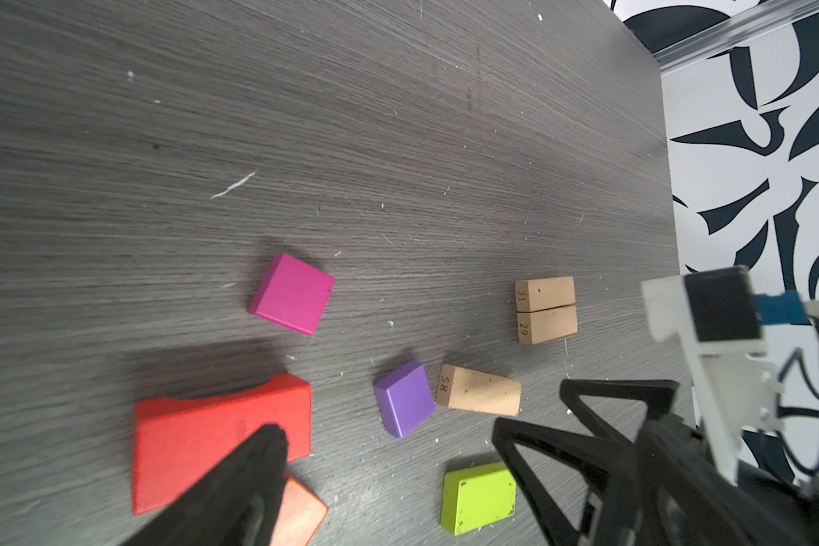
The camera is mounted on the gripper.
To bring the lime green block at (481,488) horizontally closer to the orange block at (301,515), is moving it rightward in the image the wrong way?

Yes.

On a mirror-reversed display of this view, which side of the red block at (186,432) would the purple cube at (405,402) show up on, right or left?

Left.

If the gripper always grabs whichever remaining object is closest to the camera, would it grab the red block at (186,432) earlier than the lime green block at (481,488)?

Yes.

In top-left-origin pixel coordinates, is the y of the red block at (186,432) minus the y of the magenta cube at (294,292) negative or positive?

Positive.

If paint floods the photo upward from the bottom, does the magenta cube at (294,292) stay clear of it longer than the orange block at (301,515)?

Yes.

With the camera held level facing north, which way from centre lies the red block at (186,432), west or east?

West.

